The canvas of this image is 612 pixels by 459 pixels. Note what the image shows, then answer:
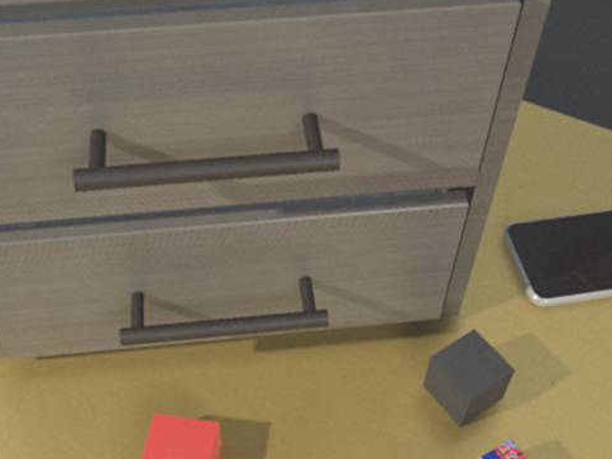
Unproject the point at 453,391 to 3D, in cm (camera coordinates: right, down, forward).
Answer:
(9.4, 10.3, 52.6)

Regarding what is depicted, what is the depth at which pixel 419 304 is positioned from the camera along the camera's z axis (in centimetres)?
56.0

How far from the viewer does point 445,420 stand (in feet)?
1.785

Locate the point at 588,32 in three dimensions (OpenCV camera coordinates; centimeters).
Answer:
(77.8, -54.2, 232.2)

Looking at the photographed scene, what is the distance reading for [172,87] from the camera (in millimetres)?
392

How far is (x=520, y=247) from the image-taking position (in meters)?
0.629

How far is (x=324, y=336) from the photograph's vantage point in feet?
1.916

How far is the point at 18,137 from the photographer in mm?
403

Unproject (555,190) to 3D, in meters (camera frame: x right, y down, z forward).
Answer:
(0.202, -0.031, 0.678)

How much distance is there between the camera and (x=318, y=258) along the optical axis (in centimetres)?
50.7

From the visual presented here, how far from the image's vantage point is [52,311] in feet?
1.690

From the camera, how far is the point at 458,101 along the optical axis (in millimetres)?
422
